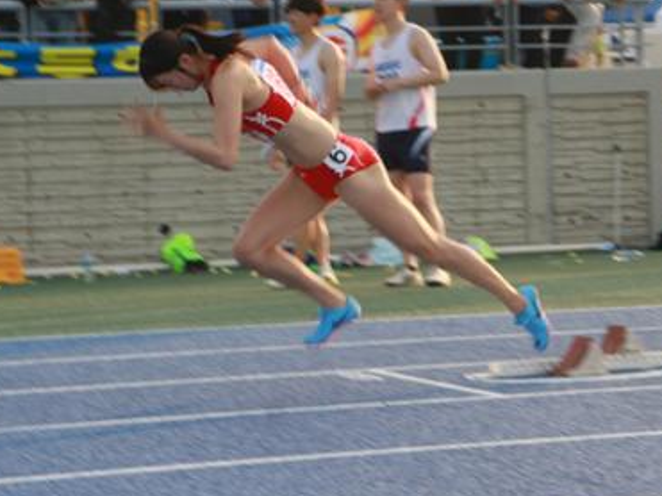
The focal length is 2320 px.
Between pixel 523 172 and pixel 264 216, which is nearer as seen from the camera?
pixel 264 216

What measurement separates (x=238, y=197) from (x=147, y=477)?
11.4 metres

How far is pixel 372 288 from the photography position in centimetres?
1711

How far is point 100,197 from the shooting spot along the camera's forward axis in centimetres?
1946

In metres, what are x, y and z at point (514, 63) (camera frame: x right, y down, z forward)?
(1.66, -1.67, 20.99)

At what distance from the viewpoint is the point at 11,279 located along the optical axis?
18.5 meters

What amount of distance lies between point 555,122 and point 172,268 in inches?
152

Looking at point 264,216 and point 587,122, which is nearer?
point 264,216

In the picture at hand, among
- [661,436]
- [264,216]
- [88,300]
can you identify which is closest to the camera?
[661,436]

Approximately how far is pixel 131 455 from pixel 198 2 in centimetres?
1027

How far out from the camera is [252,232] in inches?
443

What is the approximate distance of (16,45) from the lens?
18.8 m

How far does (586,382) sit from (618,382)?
0.16 meters

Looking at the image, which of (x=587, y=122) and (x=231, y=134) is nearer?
(x=231, y=134)

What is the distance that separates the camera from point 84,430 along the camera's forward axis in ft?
32.0

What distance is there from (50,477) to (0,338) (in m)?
5.47

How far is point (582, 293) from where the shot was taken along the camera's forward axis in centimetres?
1646

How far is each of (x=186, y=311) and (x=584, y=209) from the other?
654cm

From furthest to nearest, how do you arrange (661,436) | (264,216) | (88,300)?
(88,300)
(264,216)
(661,436)

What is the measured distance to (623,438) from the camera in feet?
30.2

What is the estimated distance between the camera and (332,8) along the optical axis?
20.6m

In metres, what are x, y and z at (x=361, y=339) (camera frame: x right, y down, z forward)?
(0.17, 0.52, 13.23)

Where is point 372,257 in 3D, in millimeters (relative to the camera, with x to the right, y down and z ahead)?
(348, 83, 19705)
